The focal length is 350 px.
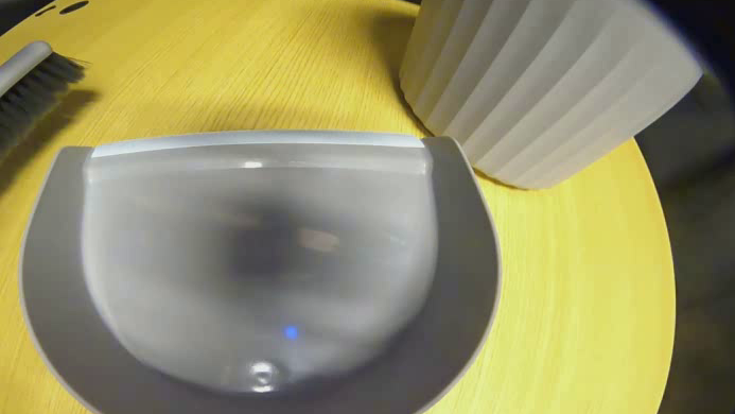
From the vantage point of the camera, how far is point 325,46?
11.44 inches

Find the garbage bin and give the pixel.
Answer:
(536, 75)

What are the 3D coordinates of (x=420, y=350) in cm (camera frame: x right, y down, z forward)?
(2.7, 6.8, 13.5)

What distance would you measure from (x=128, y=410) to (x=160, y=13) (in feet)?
1.372

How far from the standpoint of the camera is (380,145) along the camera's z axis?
0.582 ft

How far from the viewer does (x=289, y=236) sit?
158 mm

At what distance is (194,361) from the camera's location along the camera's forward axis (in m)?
0.119

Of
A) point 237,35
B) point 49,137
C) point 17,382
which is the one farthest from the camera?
point 237,35

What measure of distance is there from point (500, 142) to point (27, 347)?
0.341 meters

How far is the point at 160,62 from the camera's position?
23.3 cm

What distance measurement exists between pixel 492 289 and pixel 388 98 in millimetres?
199

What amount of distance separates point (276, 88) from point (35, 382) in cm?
28.5

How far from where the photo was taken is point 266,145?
6.26 inches

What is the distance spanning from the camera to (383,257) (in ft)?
0.545

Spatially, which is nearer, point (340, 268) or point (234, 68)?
point (340, 268)

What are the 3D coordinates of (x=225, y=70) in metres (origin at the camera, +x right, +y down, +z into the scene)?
(-0.104, -0.132, 0.242)

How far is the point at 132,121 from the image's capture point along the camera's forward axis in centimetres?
19.6

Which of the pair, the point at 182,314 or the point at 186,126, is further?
the point at 186,126
